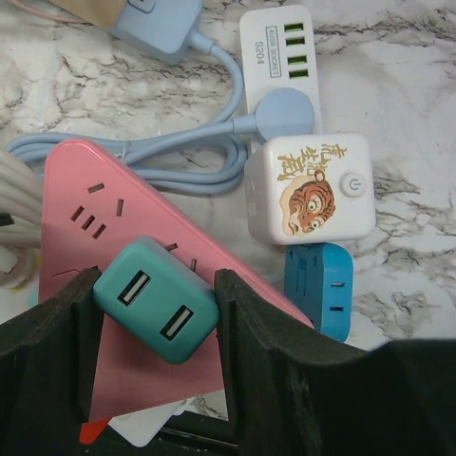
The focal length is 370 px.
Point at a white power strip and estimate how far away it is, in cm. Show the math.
Pixel: (277, 35)
Edge pixels: (244, 74), (316, 68)
Span in pixels = √((316 - 244)² + (74 - 68)²) = 72 px
Physical span ≈ 4.8 cm
Distance = focal length × physical span / span in pixels = 370 × 4.8 / 72 = 24.7 cm
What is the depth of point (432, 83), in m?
0.272
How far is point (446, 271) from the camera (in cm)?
27.7
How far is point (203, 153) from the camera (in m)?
0.282
